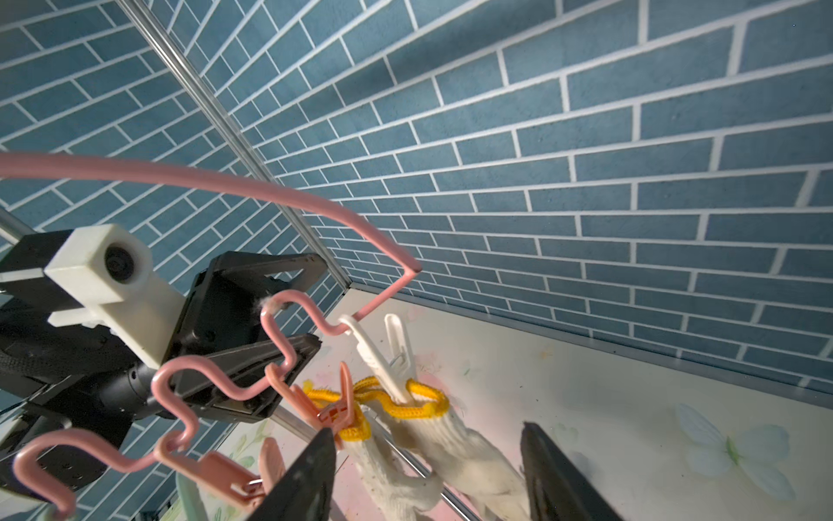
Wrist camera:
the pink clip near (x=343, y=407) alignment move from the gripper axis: 48 millimeters to the left, then 61 millimeters down
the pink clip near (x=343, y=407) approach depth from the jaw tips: 61 millimeters
